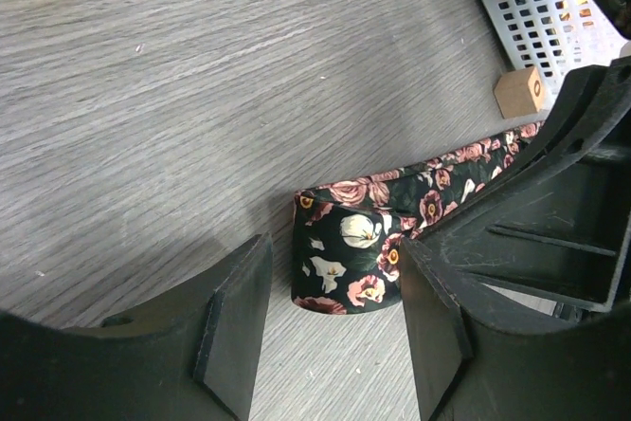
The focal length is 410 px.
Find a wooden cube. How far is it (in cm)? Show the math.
Position in the image: (520, 86)
Endpoints: (496, 98), (543, 87)
Span in pixels = √((543 - 496)² + (98 - 87)²) = 48 px
Physical span ≈ 3.9 cm
Depth = focal length · physical span / span in pixels = 410 · 3.9 / 48 = 33.3 cm
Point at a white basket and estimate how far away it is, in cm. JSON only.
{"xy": [557, 32], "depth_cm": 31.4}
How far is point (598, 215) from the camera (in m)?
0.168
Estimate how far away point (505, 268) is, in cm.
17.4
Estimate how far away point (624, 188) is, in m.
0.158
